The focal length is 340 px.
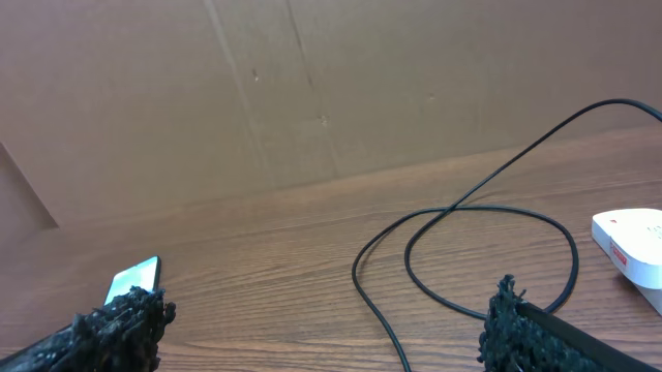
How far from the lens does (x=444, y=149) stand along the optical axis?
0.598 m

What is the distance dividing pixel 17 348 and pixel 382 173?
607mm

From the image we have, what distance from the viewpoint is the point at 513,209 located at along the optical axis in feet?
1.367

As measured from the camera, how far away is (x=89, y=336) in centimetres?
6.6

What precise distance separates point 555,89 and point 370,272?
1.357ft

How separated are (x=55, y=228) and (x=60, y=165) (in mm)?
218

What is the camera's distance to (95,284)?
22.00 inches

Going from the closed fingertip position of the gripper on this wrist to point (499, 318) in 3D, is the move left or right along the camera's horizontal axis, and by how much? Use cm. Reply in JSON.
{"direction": "right", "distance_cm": 4.6}

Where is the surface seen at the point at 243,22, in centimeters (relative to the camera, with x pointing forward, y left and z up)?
(57.6, 14.5, 28.0)

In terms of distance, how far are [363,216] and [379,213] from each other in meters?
0.024

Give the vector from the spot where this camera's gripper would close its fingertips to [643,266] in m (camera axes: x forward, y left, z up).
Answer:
(0.147, -0.230, -0.025)

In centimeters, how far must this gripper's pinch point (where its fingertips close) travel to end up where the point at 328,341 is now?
25.3

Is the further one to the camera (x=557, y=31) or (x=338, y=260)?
(x=557, y=31)

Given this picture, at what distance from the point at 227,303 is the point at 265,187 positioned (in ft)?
1.088

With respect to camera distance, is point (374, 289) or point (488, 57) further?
point (488, 57)

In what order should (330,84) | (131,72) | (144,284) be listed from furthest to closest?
1. (131,72)
2. (330,84)
3. (144,284)

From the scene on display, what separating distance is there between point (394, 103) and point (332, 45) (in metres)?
0.144

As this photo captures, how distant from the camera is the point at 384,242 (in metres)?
0.434

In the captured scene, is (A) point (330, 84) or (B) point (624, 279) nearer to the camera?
(B) point (624, 279)

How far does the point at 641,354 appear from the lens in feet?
0.766

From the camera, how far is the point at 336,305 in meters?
0.360

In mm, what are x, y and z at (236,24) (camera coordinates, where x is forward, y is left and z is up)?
(580, 159, 278)

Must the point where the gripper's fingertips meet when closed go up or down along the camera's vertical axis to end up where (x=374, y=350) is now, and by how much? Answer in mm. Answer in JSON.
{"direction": "down", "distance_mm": 113}

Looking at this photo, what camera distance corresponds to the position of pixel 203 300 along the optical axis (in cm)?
43.6

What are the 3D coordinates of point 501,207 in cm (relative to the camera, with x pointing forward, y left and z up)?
(42.6, -22.1, -2.9)

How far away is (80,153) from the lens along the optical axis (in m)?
0.788

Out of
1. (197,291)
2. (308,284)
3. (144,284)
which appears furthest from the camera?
(144,284)
